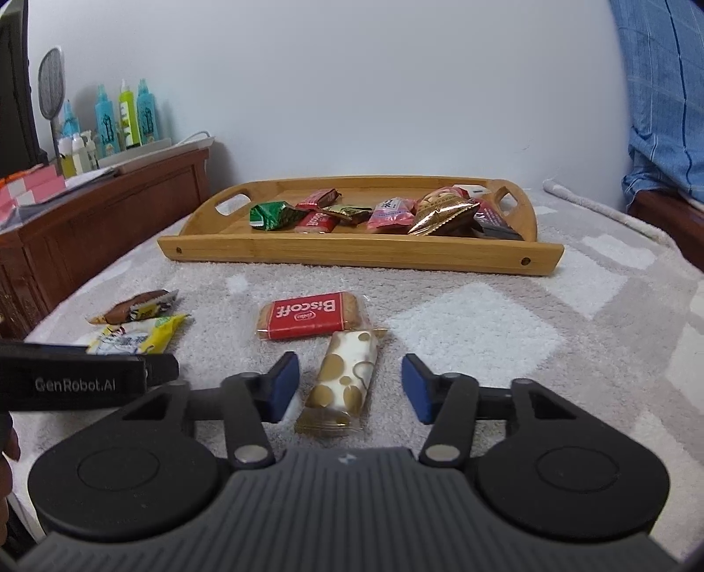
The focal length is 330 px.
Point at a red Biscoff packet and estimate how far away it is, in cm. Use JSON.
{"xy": [306, 317], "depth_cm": 20.0}
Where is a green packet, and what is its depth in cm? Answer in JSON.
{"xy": [275, 214], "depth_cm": 32.6}
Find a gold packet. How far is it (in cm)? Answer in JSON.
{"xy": [441, 216], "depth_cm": 25.5}
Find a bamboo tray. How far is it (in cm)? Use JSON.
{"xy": [352, 255], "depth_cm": 26.1}
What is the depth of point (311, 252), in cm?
26.9
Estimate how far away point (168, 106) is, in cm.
68.3
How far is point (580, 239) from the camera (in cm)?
29.3
